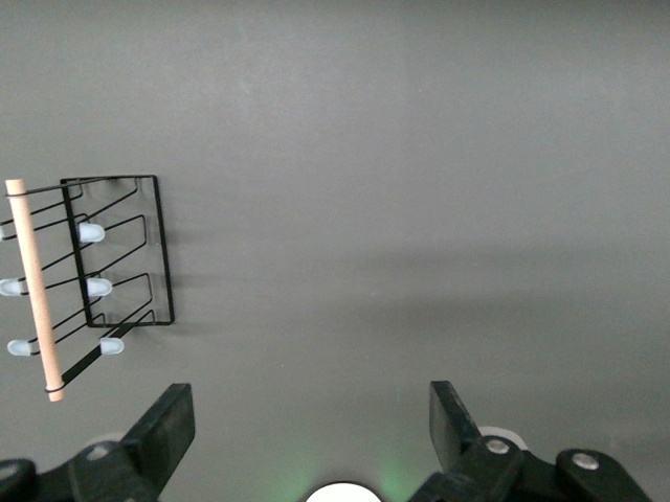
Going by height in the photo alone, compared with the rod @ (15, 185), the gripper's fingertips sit lower.
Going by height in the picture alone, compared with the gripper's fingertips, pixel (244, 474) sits lower.
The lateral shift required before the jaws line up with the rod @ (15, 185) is 293 mm to the left.
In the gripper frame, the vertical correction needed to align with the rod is 109 mm up.
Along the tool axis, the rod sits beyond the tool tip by 223 mm.
